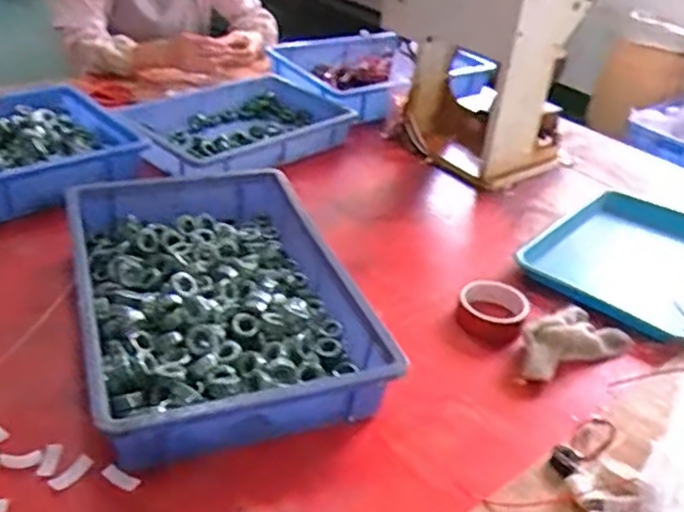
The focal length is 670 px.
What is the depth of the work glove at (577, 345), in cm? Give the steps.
Opposite edges: (521, 374), (629, 336)
Physical size ≈ 13.6 cm
Apparent size = √((629 - 521)² + (374 - 336)²) = 114 px
Distance = focal length × physical size / apparent size = 670 × 13.6 / 114 = 79.9 cm
